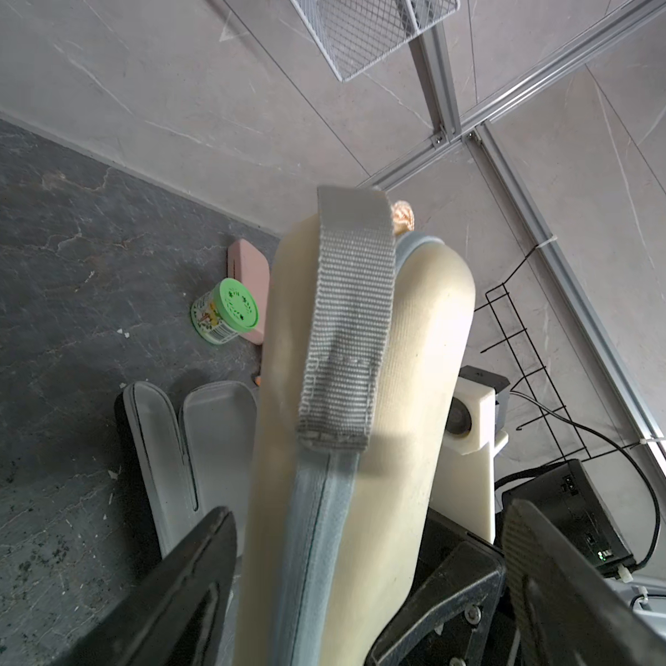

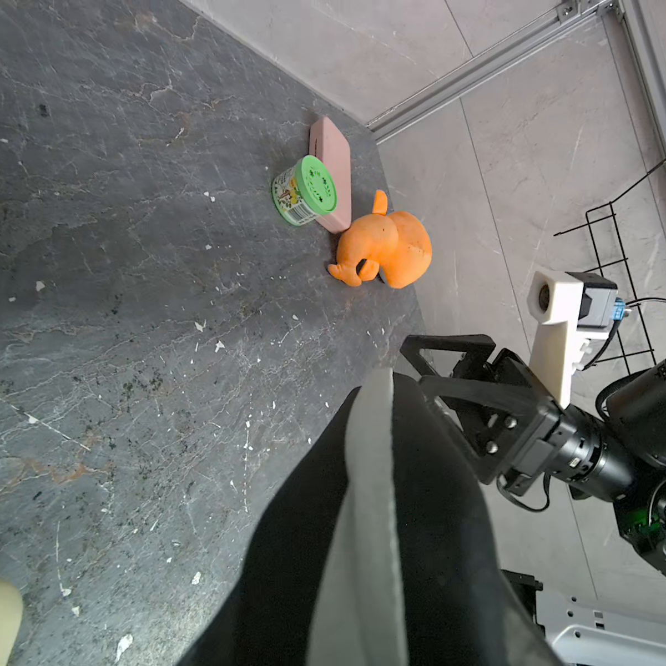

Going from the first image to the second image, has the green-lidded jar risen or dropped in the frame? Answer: Risen.
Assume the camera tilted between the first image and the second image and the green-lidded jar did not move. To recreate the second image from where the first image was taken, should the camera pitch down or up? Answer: Down.
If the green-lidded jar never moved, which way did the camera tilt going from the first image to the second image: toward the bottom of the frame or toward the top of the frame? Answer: Toward the bottom of the frame.
